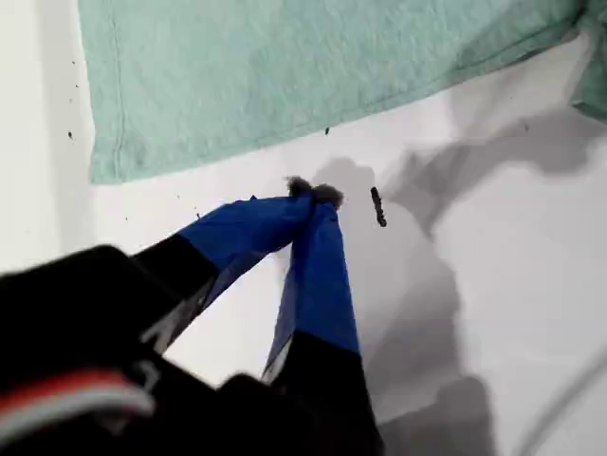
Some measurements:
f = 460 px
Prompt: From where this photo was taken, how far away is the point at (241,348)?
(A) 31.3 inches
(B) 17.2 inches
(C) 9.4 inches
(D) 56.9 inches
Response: C

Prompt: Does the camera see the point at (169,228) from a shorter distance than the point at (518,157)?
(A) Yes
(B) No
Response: B

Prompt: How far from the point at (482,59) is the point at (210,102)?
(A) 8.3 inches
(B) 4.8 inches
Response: B

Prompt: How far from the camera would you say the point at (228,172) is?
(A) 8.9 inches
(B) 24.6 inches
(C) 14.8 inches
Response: A

